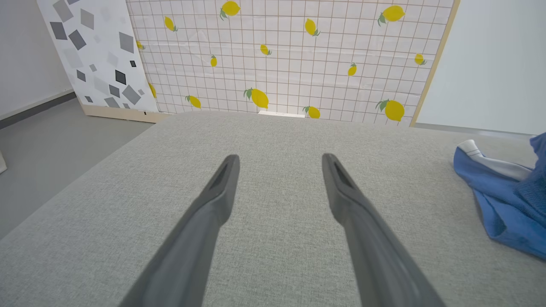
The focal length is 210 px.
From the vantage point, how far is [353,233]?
3.05 inches

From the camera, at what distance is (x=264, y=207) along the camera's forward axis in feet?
0.797

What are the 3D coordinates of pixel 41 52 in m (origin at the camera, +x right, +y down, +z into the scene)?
(-1.473, -0.600, 1.263)

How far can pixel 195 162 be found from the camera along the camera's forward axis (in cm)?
32.1

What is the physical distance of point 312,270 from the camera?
18.6cm

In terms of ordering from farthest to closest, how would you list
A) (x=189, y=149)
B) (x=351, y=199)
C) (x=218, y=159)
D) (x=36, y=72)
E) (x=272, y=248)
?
(x=36, y=72) → (x=189, y=149) → (x=218, y=159) → (x=272, y=248) → (x=351, y=199)

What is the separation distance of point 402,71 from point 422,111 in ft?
1.175

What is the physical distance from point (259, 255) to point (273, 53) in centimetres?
81.5

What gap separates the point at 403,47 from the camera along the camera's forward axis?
75.0 centimetres

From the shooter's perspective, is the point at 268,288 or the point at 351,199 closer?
the point at 351,199

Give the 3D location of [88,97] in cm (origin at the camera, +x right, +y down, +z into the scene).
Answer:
(-105.5, -28.2, 118.4)

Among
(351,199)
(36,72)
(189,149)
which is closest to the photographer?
(351,199)

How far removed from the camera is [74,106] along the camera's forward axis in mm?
1429

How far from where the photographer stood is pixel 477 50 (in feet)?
2.766

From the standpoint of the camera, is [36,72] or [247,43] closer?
[247,43]

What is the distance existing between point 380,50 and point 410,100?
245 mm

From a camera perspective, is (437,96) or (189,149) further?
(437,96)

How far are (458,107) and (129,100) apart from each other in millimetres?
1689

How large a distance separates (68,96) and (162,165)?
5.970ft

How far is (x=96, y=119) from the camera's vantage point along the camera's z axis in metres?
1.257

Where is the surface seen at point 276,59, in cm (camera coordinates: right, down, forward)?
(2.3, -35.5, 86.6)

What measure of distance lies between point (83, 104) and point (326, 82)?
1399mm

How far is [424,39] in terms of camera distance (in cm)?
72.2
